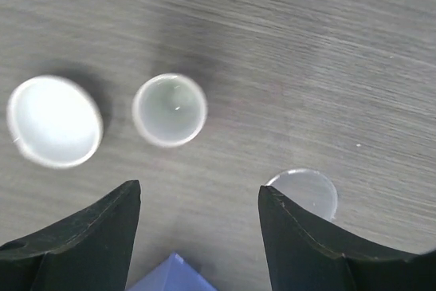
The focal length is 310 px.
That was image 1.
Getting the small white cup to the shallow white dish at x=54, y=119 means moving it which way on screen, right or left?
left
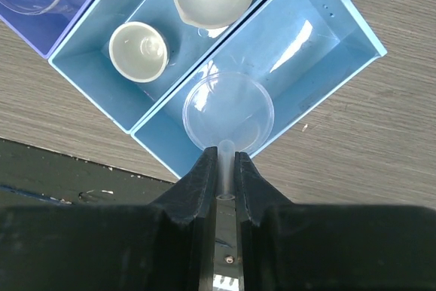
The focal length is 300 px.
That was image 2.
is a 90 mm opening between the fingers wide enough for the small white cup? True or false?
true
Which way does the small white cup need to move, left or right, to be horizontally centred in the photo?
right
